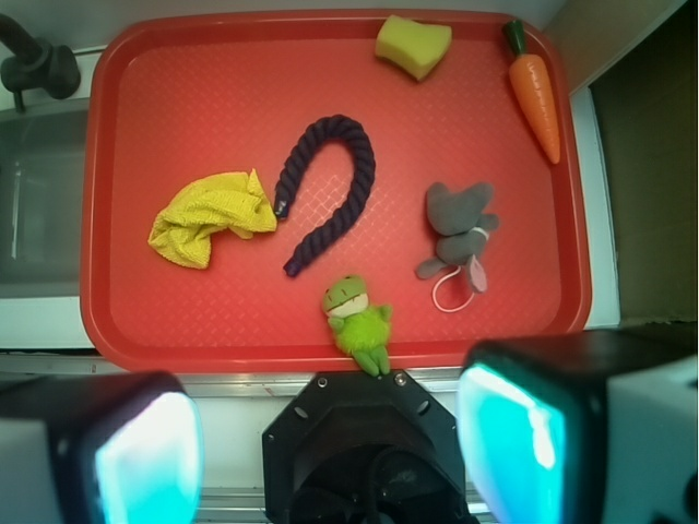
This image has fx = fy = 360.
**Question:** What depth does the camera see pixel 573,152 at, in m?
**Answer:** Around 0.310m

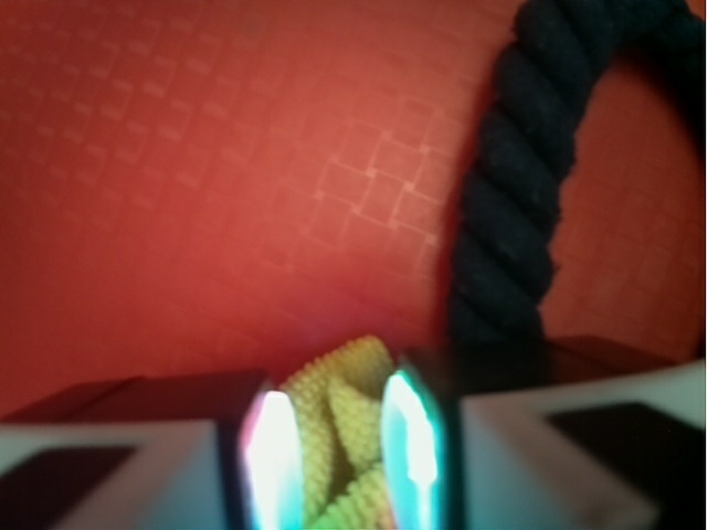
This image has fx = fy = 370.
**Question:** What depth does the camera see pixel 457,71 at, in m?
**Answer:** Around 0.092m

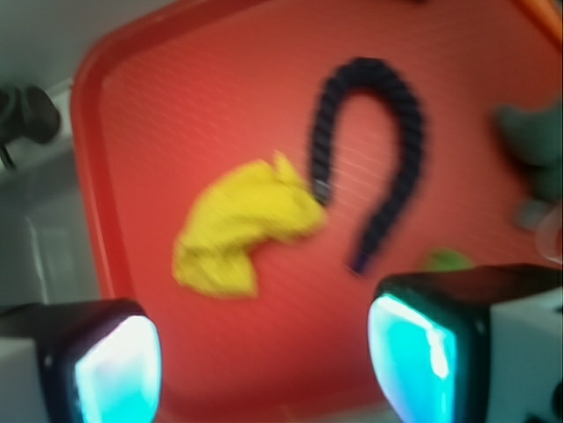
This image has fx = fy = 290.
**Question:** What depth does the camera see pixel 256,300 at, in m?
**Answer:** Around 0.201m

